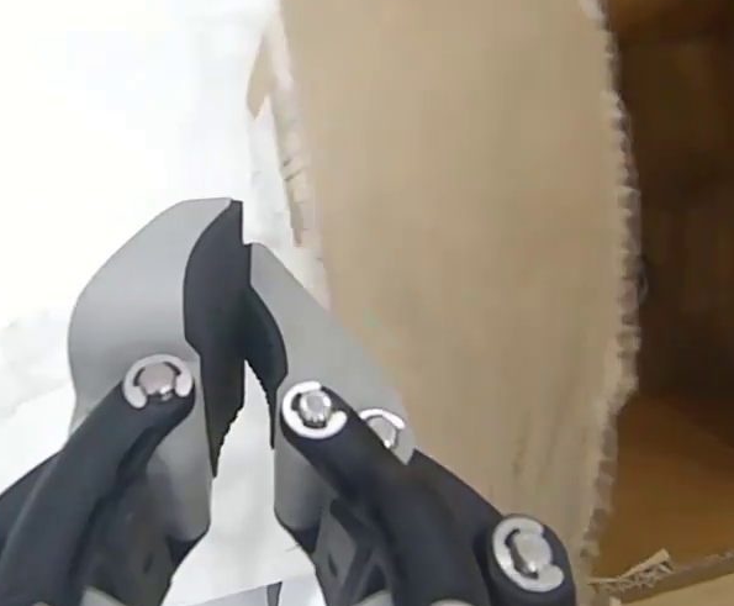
Q1. depth of the point at (36, 140)
(a) 6.5 cm
(b) 30.1 cm
(c) 65.1 cm
(d) 13.9 cm
A1. b

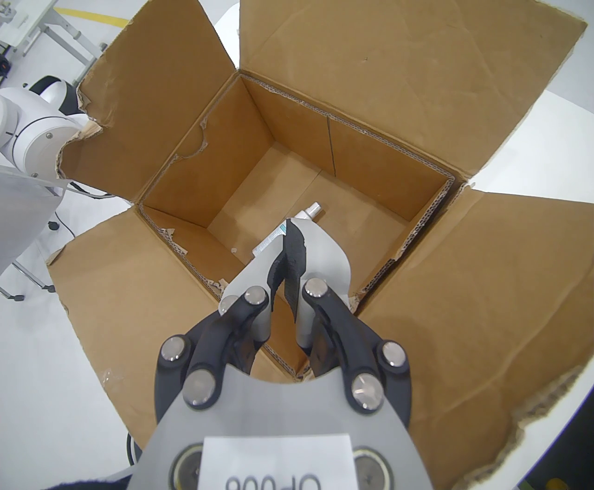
Q2. depth of the point at (67, 435)
(a) 253.6 cm
(b) 117.4 cm
A2. b

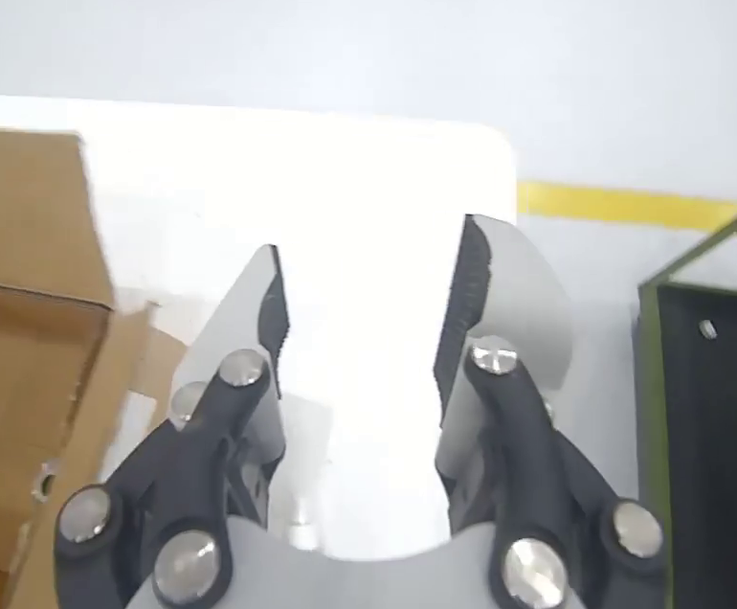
Q3. depth of the point at (39, 469)
(a) 20.8 cm
(b) 44.2 cm
(c) 4.6 cm
(d) 9.8 cm
A3. b

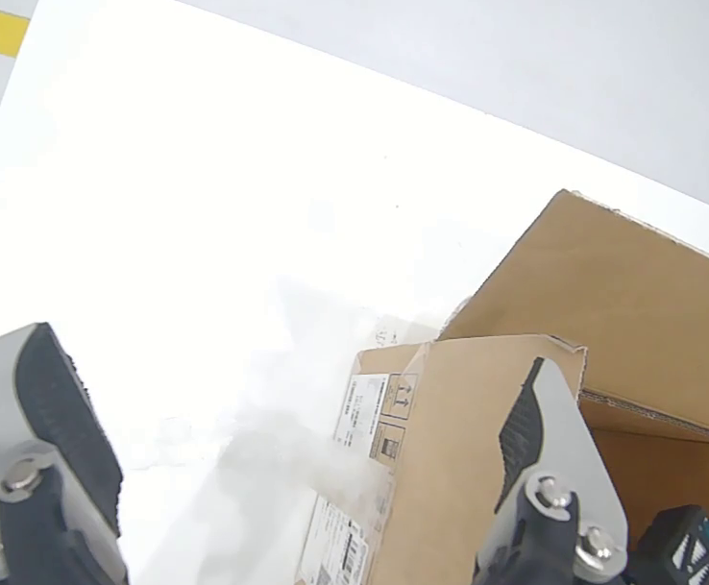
Q4. depth of the point at (403, 203)
(a) 223.1 cm
(b) 24.4 cm
(c) 106.7 cm
(d) 51.1 cm
A4. d

